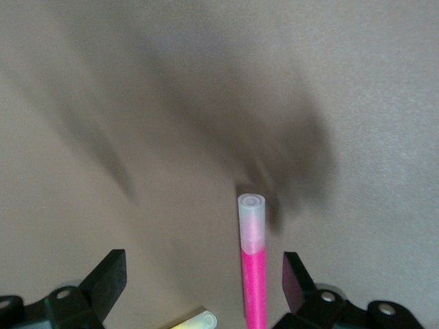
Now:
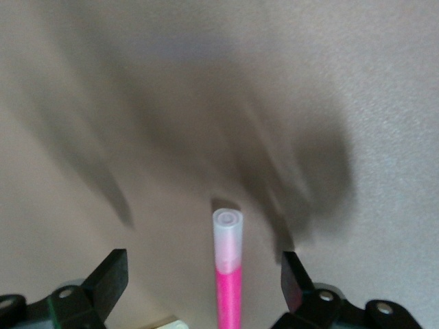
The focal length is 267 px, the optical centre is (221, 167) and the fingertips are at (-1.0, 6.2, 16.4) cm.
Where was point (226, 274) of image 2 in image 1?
[252, 254]
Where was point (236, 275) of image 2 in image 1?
[260, 255]
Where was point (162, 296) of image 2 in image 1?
[191, 286]
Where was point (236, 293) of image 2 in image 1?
[261, 275]
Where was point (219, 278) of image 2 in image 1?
[245, 259]
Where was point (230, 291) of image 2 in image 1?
[256, 273]
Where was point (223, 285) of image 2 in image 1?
[249, 266]
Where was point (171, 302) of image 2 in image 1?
[199, 291]
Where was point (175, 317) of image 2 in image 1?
[204, 308]
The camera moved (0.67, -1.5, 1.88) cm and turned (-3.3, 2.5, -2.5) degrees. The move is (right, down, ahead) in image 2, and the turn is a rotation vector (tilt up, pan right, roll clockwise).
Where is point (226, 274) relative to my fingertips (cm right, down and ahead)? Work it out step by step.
Match in image 1: (252, 254)
Lens distortion: small
Without the rotation = (252, 254) rotated by (3.3, -2.5, 2.5) degrees = (236, 238)
Parallax in y = 238 - 274 = -36 px
Pixels from centre = 238 - 167 = 71 px
Depth = (focal length * move down - pixels from centre * move ahead) / parallax = (267 * (-1.5) - 71 * 1.88) / (-36) = (-400.5 - 133.48) / (-36) = -533.98 / (-36) = 14.8 cm
Right of the camera = (x - centre x) * depth / focal length = (226 - 221) * 14.8 / 267 = 0.3 cm
Down from the camera = (y - centre y) * depth / focal length = (274 - 167) * 14.8 / 267 = 5.9 cm
From the fingertips = (right, down, depth) - fingertips = (0.3, 5.9, 14.8) - (-1.0, 6.2, 16.4) = (1.3, -0.3, -1.6) cm
If I closed now, would that point be between the fingertips? yes
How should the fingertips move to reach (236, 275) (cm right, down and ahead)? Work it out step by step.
Match in image 1: (260, 255)
Lens distortion: small
Without the rotation = (260, 255) rotated by (3.3, -2.5, 2.5) degrees = (244, 239)
Parallax in y = 239 - 275 = -36 px
Pixels from centre = 239 - 167 = 72 px
Depth = (focal length * move down - pixels from centre * move ahead) / parallax = (267 * (-1.5) - 72 * 1.88) / (-36) = (-400.5 - 135.36) / (-36) = -535.86 / (-36) = 14.9 cm
Right of the camera = (x - centre x) * depth / focal length = (236 - 221) * 14.9 / 267 = 0.8 cm
Down from the camera = (y - centre y) * depth / focal length = (275 - 167) * 14.9 / 267 = 6.0 cm
From the fingertips = (right, down, depth) - fingertips = (0.8, 6.0, 14.9) - (-1.0, 6.2, 16.4) = (1.8, -0.2, -1.5) cm
If I closed now, would that point be between the fingertips? yes
